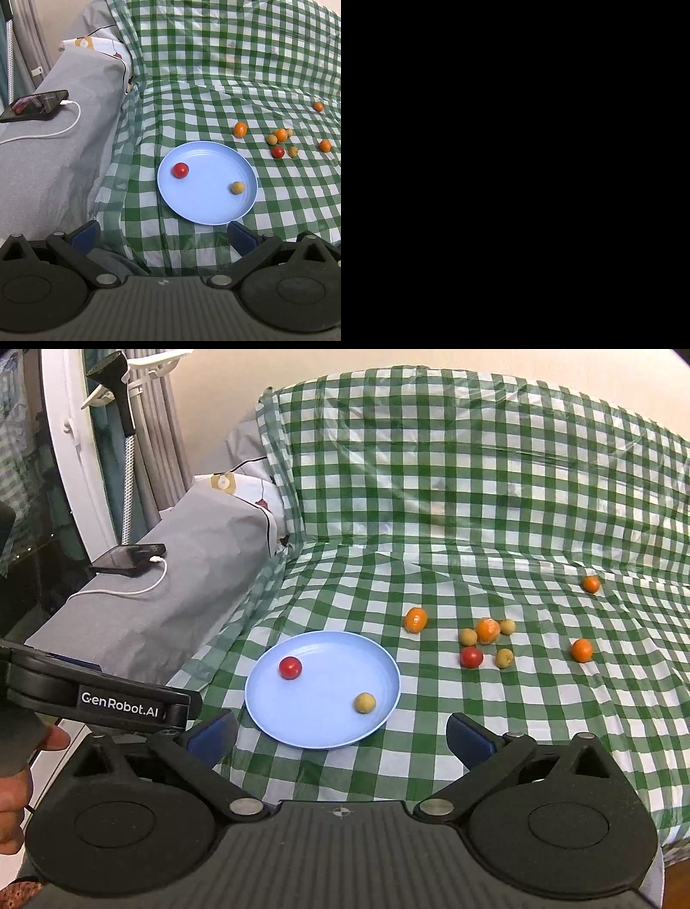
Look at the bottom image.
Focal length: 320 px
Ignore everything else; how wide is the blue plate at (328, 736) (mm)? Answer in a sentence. The physical width of the blue plate at (328, 736) comes out to 196 mm.
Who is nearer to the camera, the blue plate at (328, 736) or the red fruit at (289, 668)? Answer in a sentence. Of the red fruit at (289, 668) and the blue plate at (328, 736), the one nearer the lens is the blue plate.
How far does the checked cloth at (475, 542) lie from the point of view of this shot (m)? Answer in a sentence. In this image, the depth of the checked cloth at (475, 542) is roughly 0.680 m.
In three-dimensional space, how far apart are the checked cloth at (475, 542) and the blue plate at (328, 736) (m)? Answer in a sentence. The Euclidean distance from the checked cloth at (475, 542) to the blue plate at (328, 736) measures 0.563 m.
